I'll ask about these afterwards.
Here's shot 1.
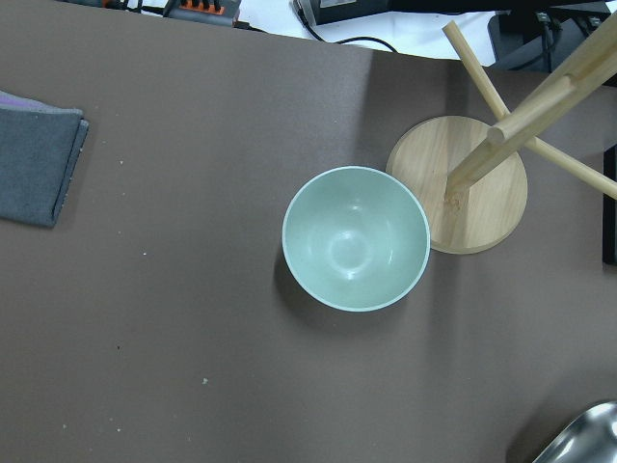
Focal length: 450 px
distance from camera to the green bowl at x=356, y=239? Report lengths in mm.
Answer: 450
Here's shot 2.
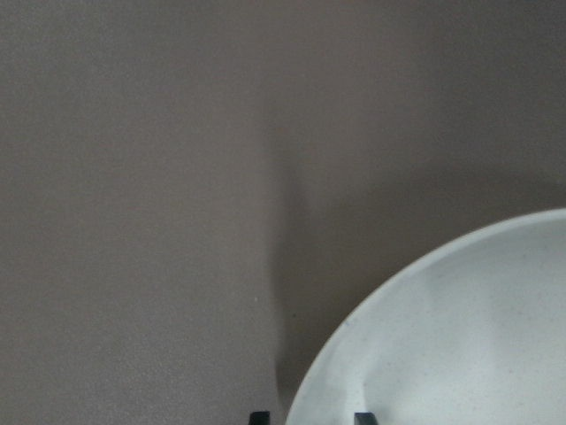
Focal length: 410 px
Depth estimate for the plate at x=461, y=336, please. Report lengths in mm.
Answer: 151
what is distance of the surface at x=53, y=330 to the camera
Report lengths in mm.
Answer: 165
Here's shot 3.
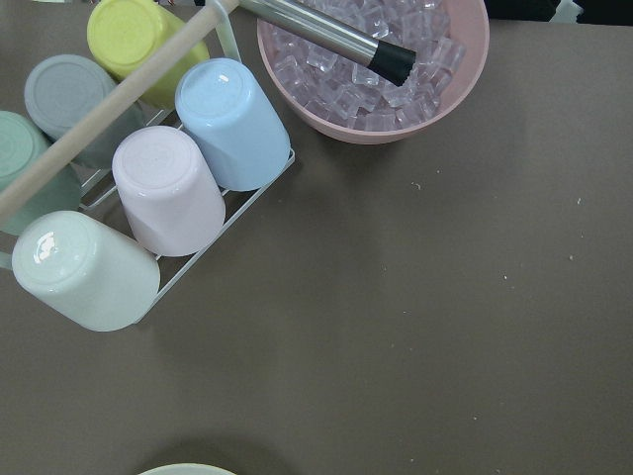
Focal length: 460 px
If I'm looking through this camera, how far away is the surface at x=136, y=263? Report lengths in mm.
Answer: 325
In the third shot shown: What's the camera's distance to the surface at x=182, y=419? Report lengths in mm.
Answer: 421
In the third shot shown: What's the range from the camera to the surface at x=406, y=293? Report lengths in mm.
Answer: 448
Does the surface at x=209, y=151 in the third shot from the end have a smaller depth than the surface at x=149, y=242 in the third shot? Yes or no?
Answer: no
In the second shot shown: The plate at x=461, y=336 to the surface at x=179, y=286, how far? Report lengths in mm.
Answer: 108
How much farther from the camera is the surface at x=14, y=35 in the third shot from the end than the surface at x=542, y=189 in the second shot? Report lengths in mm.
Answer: 345
